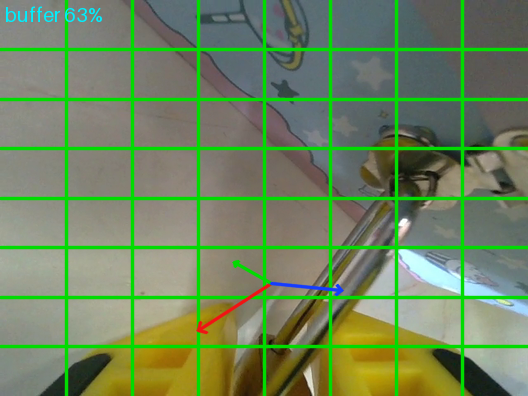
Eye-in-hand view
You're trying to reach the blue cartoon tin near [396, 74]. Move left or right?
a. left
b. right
b

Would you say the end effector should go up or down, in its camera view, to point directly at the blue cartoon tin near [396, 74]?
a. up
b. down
a

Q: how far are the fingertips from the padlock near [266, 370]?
0.8 inches

